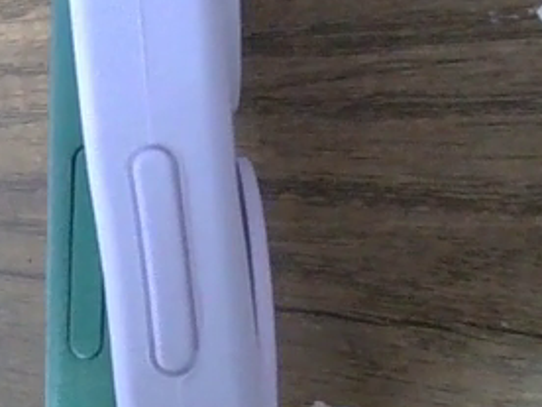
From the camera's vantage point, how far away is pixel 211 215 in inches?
2.42

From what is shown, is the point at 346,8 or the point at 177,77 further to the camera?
the point at 346,8

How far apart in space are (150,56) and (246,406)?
0.095ft

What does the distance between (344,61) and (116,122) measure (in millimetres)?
73

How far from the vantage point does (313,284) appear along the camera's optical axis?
5.44 inches

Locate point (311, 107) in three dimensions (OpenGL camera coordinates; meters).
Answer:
(0.007, 0.016, -0.132)

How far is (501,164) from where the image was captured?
117mm

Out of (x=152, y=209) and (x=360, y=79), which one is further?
(x=360, y=79)

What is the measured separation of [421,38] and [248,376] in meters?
0.074

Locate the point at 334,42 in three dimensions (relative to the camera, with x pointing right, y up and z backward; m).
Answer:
(0.010, 0.025, -0.128)

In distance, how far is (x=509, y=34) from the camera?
0.373 feet

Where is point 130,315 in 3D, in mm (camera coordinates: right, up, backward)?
(-11, -9, -61)

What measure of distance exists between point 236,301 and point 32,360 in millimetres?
137

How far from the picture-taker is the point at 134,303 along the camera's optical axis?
0.201ft

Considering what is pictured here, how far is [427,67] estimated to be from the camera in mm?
121

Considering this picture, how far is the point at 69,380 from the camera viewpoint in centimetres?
7.3

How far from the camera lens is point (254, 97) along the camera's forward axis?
0.451ft

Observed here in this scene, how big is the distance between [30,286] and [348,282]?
0.083 meters

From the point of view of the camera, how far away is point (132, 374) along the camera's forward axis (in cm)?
6.2

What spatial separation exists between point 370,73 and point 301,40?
0.044ft

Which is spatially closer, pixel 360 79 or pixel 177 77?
pixel 177 77
